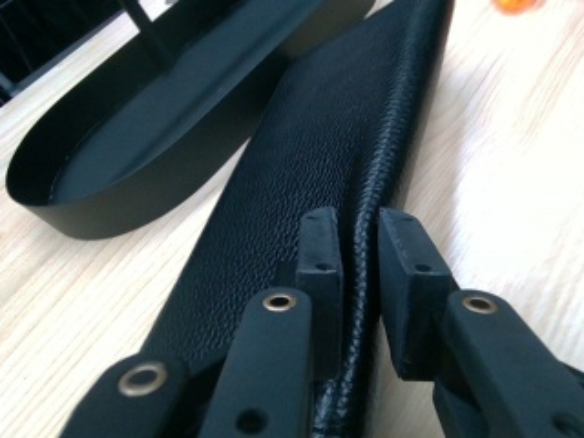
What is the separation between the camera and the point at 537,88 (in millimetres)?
171

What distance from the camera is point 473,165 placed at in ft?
0.53

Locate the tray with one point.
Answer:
(48,196)

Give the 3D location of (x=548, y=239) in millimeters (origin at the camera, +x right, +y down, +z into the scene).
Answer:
(88, 7, 130)

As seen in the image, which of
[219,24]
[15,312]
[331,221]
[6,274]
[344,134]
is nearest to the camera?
[331,221]

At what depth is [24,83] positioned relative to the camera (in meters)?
1.42

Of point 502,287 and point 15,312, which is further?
point 15,312

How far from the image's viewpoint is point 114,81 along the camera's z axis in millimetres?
310

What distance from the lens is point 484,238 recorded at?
13.9cm

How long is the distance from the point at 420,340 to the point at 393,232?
2.4 centimetres

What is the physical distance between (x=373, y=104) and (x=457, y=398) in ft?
0.38

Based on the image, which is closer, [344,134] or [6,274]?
[344,134]

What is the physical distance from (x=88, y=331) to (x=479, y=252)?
17.2cm

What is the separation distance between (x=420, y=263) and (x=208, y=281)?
0.08m

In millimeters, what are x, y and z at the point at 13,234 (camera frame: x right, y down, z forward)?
(-179, 10, 267)

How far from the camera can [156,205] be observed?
8.40 inches

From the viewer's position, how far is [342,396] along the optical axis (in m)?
0.08

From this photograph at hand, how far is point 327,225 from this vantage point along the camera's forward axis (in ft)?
0.31
